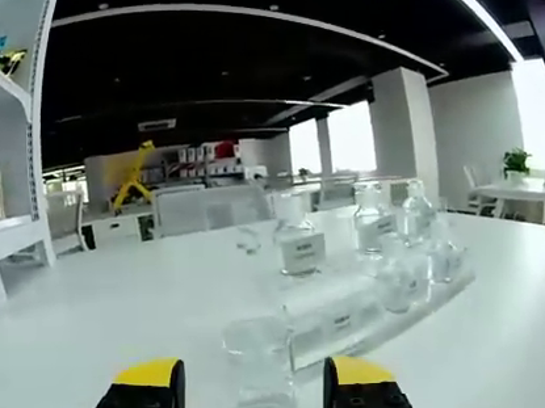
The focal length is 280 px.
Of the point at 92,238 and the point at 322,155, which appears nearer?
the point at 92,238

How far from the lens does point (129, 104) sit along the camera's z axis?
417.4 cm

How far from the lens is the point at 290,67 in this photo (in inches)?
160.22

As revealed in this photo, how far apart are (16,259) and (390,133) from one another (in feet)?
15.878

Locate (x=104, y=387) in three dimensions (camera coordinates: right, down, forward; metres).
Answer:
(-0.157, 0.172, 0.183)

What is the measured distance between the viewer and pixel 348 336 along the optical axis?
236 mm

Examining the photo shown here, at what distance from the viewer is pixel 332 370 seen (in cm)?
8.5

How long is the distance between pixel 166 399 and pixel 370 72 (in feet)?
16.887

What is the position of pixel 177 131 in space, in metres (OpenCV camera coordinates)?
(-1.845, -1.455, 5.149)

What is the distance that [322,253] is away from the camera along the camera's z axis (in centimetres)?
28.1

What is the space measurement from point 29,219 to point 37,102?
375 mm

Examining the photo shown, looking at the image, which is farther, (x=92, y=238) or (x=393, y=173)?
(x=393, y=173)

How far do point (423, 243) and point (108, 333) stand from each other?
1.424 feet

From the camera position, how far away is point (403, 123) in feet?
13.057

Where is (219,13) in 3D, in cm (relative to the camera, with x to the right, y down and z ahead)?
(-53.4, -213.6, 252.4)

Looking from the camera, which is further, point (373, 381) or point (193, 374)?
point (193, 374)

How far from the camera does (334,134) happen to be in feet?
17.714

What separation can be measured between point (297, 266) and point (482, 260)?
400 millimetres

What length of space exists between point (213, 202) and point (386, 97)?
4205mm

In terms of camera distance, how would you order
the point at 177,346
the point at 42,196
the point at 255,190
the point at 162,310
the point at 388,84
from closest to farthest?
the point at 177,346
the point at 162,310
the point at 42,196
the point at 255,190
the point at 388,84

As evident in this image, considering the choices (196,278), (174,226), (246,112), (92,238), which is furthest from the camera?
(246,112)

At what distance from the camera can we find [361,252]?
298 millimetres

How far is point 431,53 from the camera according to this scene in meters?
3.365
